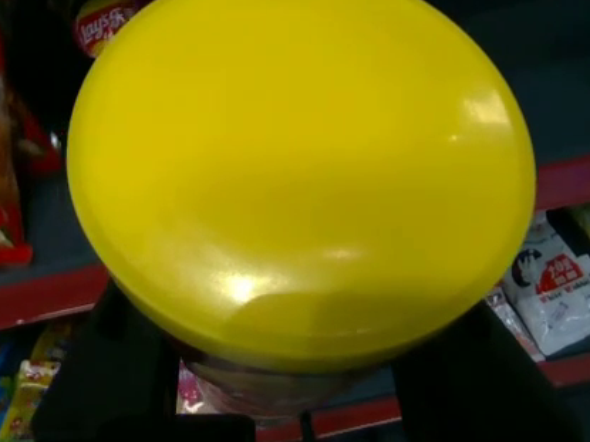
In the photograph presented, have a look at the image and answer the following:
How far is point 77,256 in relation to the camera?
40.4 cm

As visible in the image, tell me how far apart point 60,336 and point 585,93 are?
2.810 ft

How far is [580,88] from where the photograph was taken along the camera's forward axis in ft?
1.601

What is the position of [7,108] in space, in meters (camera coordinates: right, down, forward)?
(-0.315, -0.123, 0.472)

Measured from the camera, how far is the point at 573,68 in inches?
20.14

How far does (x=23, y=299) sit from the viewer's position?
1.306ft

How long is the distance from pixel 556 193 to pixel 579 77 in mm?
159

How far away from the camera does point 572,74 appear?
506mm

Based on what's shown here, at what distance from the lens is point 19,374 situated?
0.768 meters

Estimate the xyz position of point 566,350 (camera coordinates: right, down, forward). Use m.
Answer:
(0.400, 0.193, 0.739)

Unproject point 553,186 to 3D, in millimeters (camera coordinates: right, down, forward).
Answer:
(218, -29, 421)

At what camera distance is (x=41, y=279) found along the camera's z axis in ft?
1.298

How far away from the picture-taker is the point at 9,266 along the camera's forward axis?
408 mm

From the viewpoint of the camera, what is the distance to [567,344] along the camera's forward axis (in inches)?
29.10

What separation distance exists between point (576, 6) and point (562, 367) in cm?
49.8
